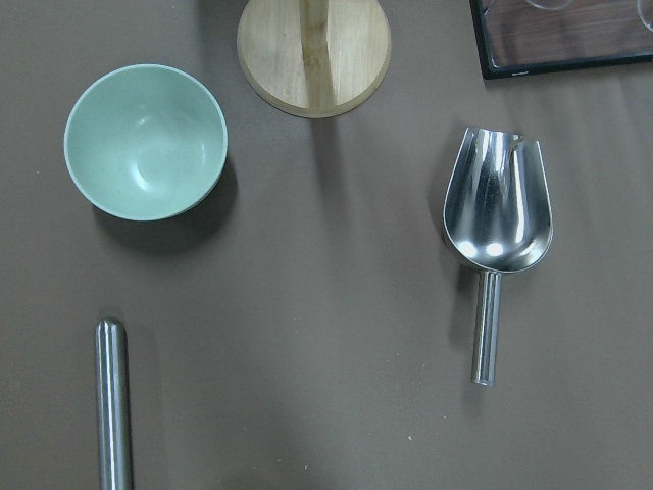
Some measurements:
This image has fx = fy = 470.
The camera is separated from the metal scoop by 17.0 in.
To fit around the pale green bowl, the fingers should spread 5.3 in.
